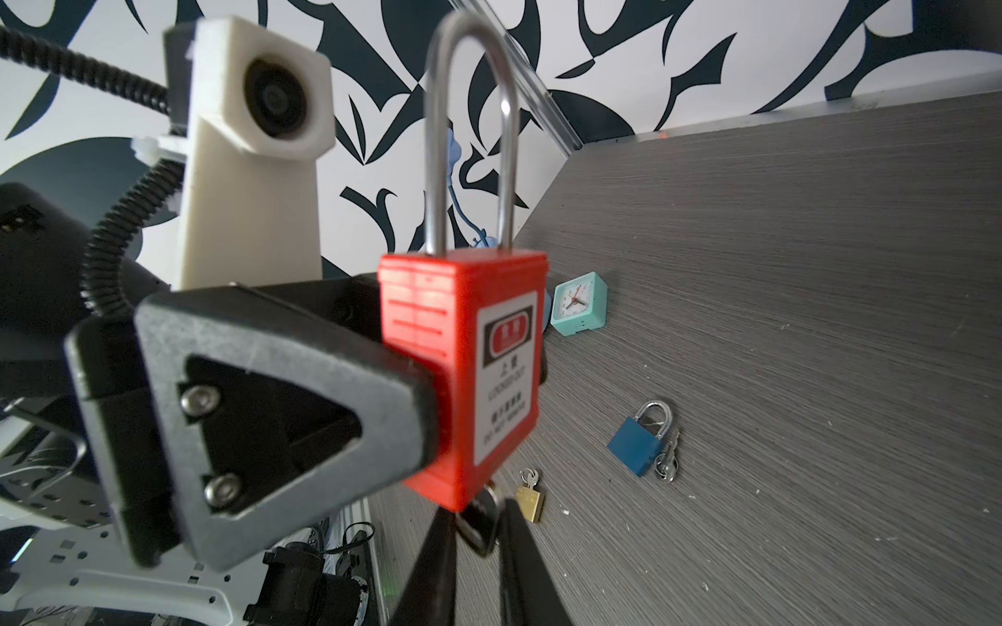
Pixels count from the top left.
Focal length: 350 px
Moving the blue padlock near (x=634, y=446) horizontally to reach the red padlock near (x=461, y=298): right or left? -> left
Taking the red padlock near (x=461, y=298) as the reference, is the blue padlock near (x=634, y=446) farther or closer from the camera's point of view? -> farther
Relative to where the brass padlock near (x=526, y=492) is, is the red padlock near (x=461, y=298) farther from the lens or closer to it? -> closer
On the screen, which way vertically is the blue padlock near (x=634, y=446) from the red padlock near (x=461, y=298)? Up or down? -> down
